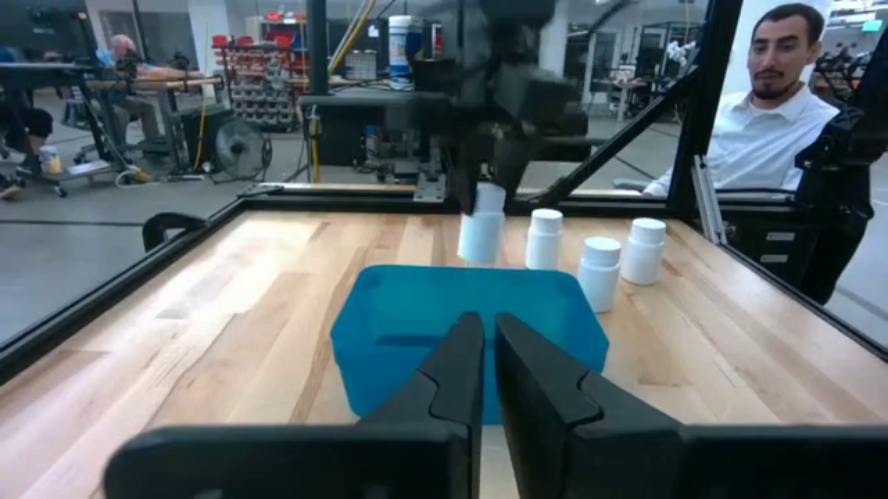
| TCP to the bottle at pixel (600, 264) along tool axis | 33 cm |
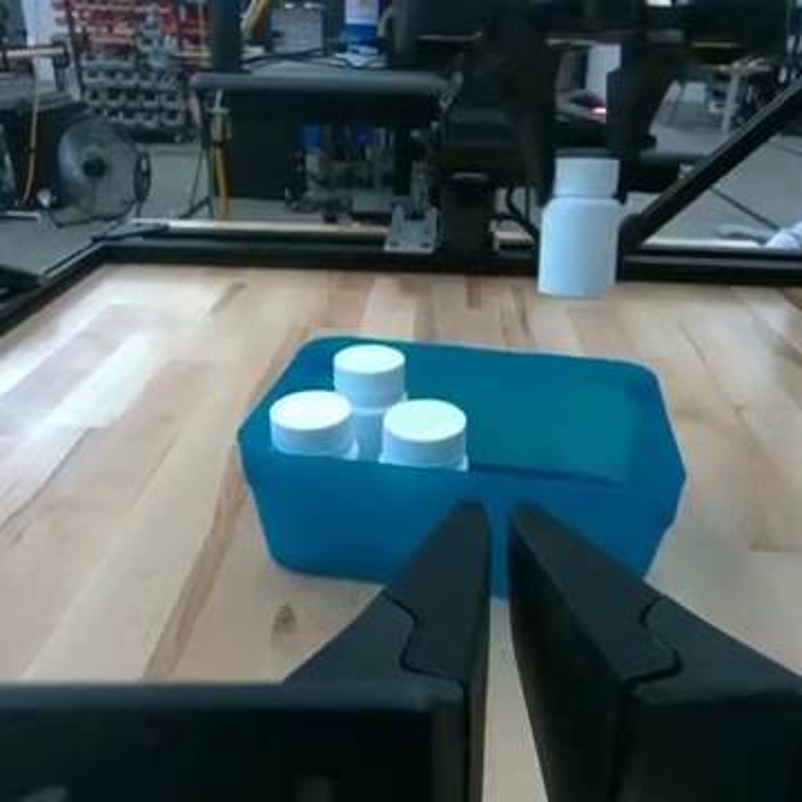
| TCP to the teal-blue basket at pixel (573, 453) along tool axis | 29 cm |
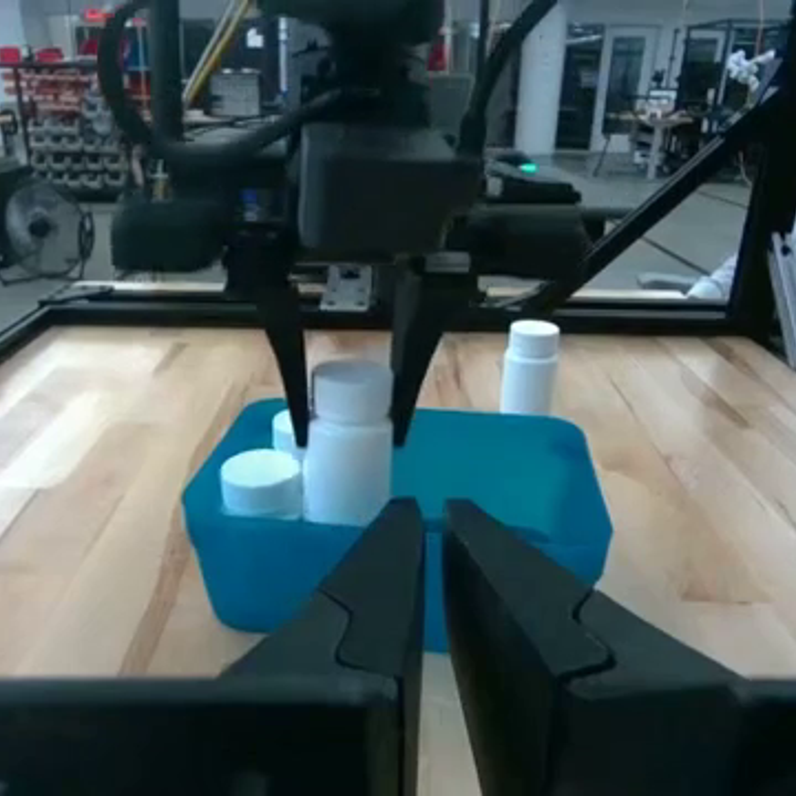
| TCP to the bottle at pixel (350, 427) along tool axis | 19 cm |
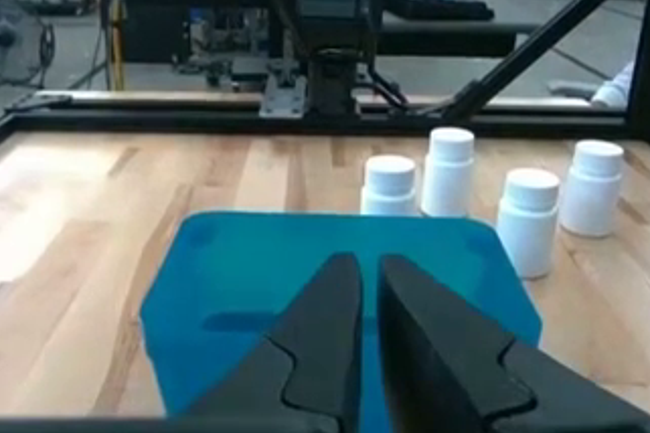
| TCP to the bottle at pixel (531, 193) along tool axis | 32 cm |
